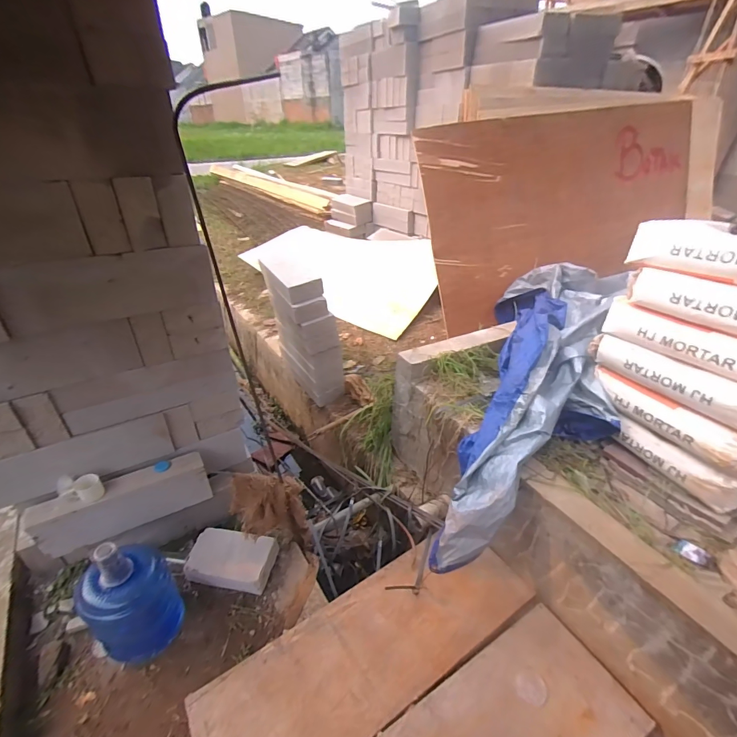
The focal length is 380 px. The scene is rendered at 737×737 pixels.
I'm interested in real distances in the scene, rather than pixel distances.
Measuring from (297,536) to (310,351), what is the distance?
3.475ft

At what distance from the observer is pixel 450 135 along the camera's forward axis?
2021 mm

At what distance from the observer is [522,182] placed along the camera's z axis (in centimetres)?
244.8

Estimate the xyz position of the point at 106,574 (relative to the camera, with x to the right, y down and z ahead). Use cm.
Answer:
(-73.5, 58.0, 100.6)

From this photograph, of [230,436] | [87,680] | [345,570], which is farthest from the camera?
[345,570]

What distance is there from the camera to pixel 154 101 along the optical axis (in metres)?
1.171

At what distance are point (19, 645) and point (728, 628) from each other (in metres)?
1.936

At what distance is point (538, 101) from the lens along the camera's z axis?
2352 mm

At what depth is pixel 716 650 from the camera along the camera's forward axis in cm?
92.2

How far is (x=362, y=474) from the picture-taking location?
2067 mm

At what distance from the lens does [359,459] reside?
213.1 cm

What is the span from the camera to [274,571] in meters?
1.479

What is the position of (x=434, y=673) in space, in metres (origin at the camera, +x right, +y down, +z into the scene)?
(0.210, 0.982, 1.157)

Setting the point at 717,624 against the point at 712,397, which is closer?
the point at 717,624

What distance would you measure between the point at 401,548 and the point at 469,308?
1413 millimetres

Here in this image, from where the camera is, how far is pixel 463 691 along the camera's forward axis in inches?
43.68

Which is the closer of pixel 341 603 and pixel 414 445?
pixel 341 603

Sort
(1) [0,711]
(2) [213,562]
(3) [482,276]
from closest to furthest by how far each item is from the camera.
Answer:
(1) [0,711], (2) [213,562], (3) [482,276]

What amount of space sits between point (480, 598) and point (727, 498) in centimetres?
84.5

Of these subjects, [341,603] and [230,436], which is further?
[230,436]

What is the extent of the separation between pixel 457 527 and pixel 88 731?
118.9cm

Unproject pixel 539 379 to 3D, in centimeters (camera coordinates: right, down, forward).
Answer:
(62.6, 4.9, 143.2)

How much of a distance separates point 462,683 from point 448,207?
2.144m
